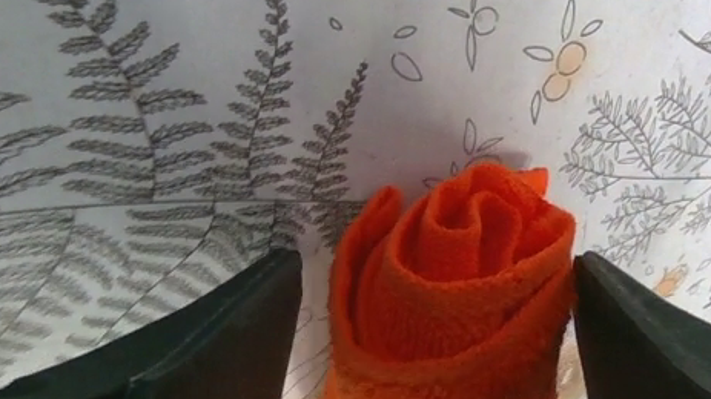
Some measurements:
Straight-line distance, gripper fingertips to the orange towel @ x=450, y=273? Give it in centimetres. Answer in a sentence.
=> The gap is 1.4 cm.
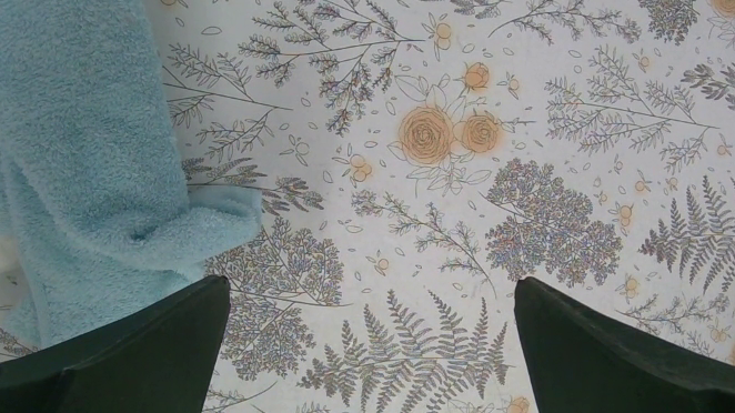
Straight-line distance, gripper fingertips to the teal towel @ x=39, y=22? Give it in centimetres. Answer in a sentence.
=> The gap is 18.3 cm.
